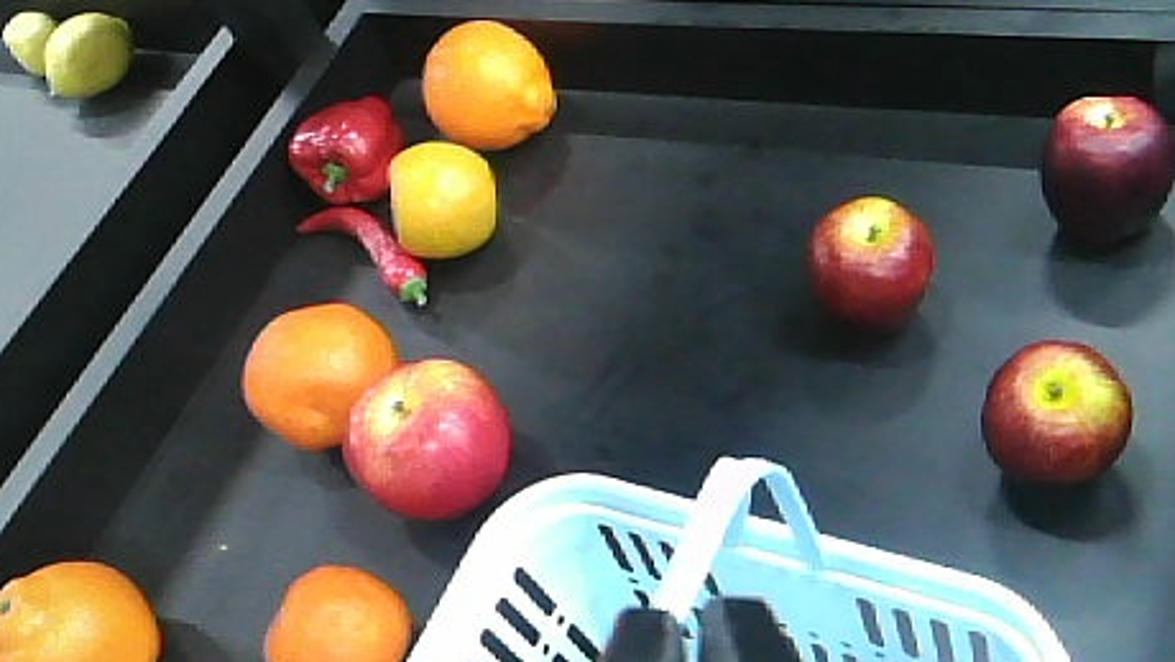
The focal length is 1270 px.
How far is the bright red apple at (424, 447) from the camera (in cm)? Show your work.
True size ≈ 9.1 cm
Edge pixels: (375, 497), (487, 385)
Size in the image = √((487 - 375)² + (497 - 385)²) = 158 px
Distance = focal length × true size / size in the image = 1270 × 9.1 / 158 = 73.1 cm
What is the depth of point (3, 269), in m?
1.054
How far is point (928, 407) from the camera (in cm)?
73.8
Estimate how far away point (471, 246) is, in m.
0.890
